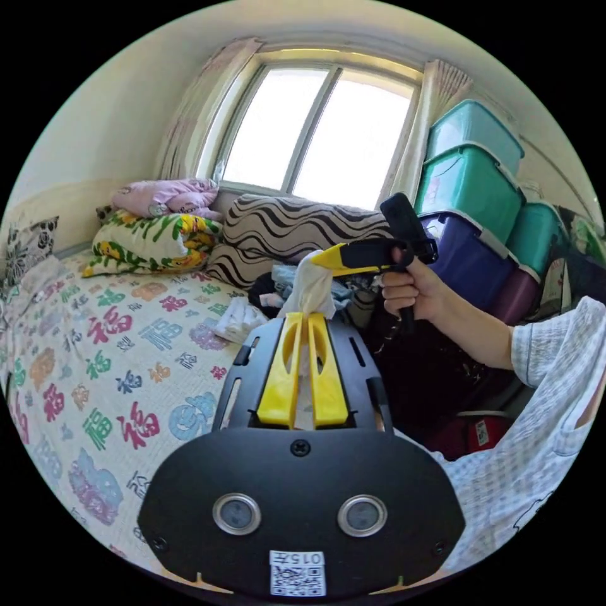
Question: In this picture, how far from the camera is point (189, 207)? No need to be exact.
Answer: roughly 92 centimeters

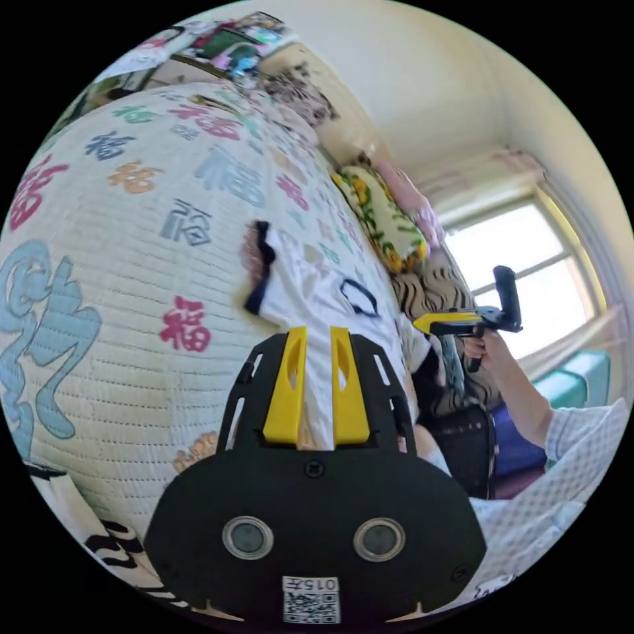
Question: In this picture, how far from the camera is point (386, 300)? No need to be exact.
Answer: roughly 96 centimeters

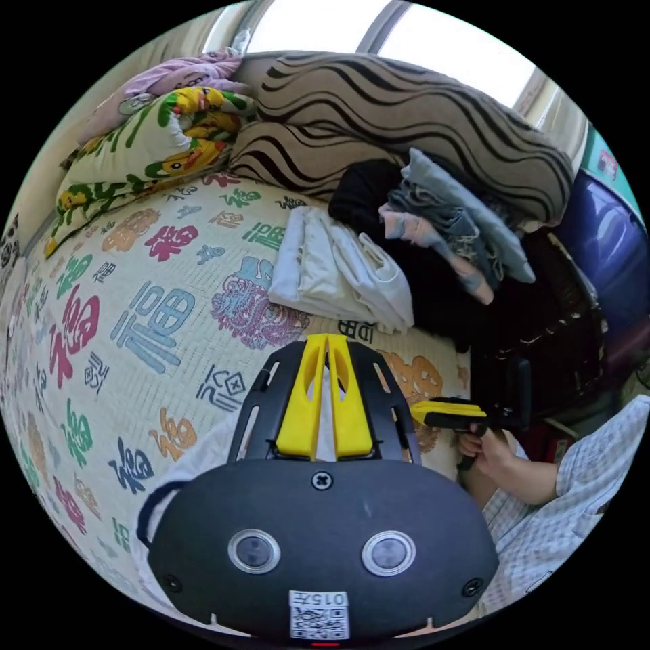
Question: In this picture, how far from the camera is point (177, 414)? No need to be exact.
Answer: roughly 22 centimeters

